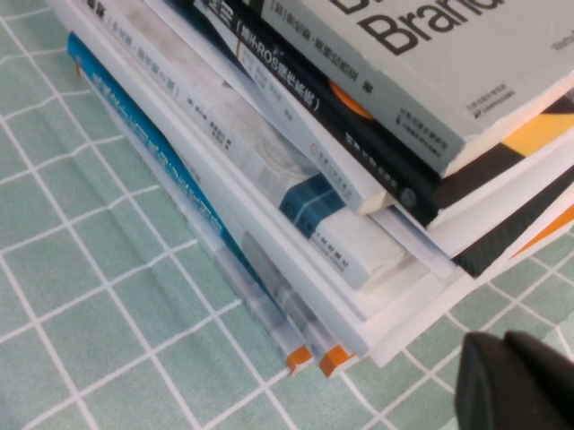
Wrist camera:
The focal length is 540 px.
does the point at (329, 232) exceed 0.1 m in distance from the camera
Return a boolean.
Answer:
True
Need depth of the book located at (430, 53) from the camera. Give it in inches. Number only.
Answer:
7.8
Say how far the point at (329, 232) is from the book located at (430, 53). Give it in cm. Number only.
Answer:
7.5
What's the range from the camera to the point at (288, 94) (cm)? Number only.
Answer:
22.3
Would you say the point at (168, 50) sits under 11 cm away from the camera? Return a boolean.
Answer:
False
